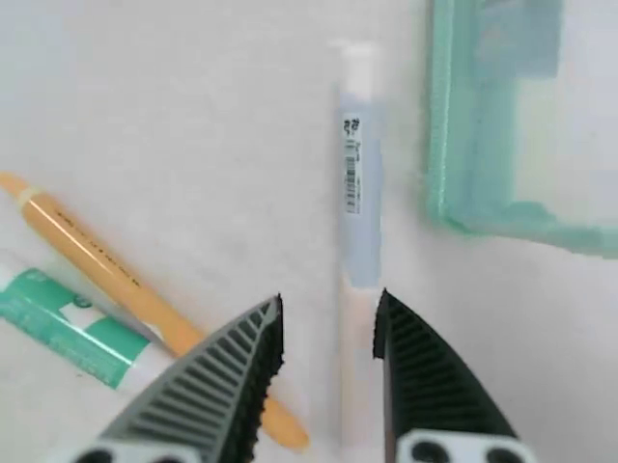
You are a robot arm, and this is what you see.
- What is the depth value of the green tube located at (63, 323)?
- 14.3 cm
- Estimate the real-world distance between the white pen located at (359, 184) and point (361, 57).
- 4.1 cm
- What depth does the camera see point (379, 189) at?
- 14.9 cm
- Is the orange pen located at (107, 271) at less than 20 cm from the camera? Yes or no?
- Yes
- From the camera, how far is the white pen located at (359, 184)?
- 14.9 cm
